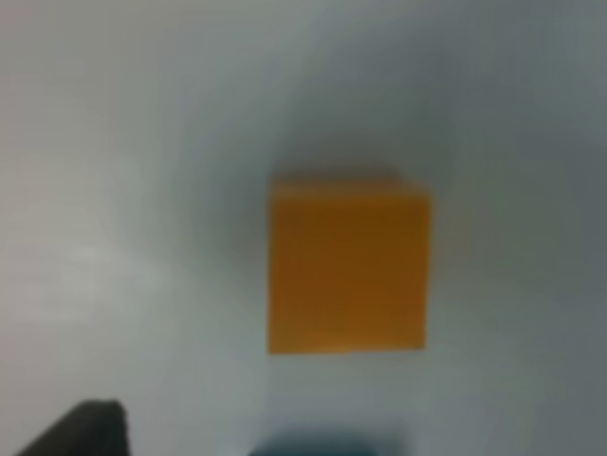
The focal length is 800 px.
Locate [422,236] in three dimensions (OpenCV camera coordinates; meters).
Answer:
(0.029, 0.002, 0.195)

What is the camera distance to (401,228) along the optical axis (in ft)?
0.638

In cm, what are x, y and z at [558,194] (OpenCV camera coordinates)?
(7.6, -1.0, 23.6)

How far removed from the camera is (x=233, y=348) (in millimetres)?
239

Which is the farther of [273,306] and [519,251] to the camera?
[519,251]

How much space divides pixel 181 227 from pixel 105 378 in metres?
0.050

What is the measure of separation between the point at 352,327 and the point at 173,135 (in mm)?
77

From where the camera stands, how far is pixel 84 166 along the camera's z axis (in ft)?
0.750

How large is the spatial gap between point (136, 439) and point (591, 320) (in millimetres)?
142

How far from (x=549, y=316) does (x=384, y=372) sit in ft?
0.175

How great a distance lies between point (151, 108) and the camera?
0.227 meters

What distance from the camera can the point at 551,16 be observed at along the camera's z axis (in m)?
0.228

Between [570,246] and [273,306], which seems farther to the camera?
[570,246]

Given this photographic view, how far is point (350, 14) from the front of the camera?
0.741ft

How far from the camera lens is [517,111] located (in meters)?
0.232

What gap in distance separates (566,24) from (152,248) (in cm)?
13.5

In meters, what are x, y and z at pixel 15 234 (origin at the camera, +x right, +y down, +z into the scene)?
(-0.080, 0.002, 0.231)

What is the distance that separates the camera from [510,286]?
240 millimetres

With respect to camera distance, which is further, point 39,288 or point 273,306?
point 39,288

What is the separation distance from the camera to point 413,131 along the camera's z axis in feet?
0.759

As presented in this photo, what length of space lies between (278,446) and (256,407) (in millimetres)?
14
